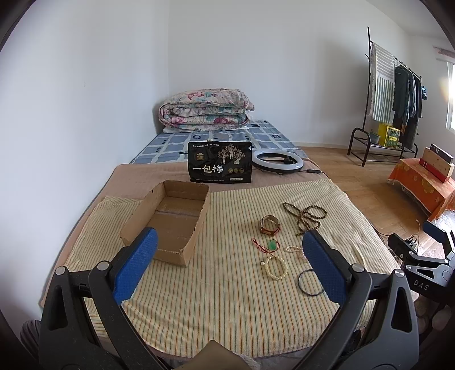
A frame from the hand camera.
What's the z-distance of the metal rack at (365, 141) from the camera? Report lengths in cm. Somewhere near 154.4 cm.
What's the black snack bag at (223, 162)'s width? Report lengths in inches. It measures about 6.0 in.
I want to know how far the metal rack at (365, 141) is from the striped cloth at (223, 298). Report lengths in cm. Just about 215.4 cm.
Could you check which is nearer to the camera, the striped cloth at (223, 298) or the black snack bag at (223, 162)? The nearer one is the striped cloth.
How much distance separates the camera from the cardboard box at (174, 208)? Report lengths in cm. It's about 51.1 cm away.
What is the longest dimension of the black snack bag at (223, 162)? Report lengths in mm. It's about 232 mm long.
